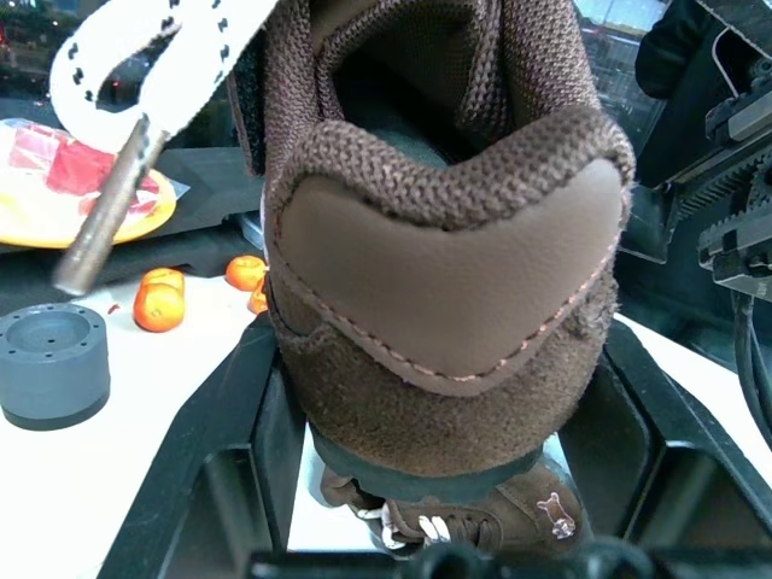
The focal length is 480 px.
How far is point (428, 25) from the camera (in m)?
0.068
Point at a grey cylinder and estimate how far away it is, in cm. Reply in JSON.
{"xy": [54, 362], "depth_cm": 29.5}
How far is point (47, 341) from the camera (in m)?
0.307
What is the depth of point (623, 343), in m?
0.075
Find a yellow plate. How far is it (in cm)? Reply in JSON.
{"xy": [72, 194], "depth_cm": 38.9}
